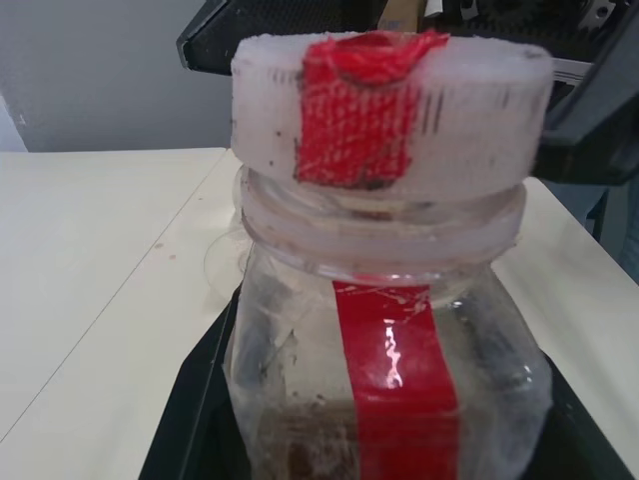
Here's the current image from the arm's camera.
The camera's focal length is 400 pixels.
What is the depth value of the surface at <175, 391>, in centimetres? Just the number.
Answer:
6.4
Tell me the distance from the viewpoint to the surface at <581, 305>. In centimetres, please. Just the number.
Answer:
26.8
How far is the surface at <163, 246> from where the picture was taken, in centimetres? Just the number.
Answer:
36.7
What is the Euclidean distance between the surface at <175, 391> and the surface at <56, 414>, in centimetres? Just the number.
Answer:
22.0
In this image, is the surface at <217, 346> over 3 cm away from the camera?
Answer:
yes
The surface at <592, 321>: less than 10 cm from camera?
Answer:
no
